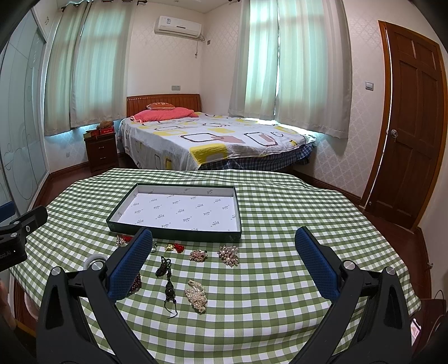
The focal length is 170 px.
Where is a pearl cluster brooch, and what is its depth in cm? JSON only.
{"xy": [229, 254], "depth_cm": 32.6}
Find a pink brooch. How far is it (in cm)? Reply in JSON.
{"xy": [198, 255], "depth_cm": 32.0}
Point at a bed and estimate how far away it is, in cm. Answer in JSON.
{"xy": [212, 142], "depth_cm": 93.5}
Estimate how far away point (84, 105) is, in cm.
163.4
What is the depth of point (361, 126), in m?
1.220
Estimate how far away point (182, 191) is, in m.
0.541
